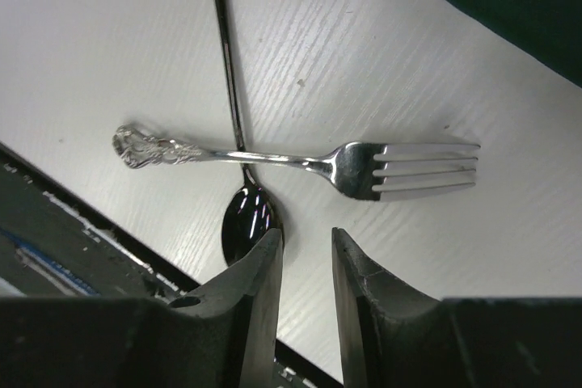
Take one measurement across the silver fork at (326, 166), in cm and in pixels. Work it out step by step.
Physical span ≈ 19.7 cm
Opposite edges: (119, 155), (473, 175)
Span in pixels = √((473 − 119)² + (175 − 155)²) = 355 px
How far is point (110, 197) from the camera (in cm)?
23.0
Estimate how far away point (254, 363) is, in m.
0.074
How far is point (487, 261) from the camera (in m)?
0.174
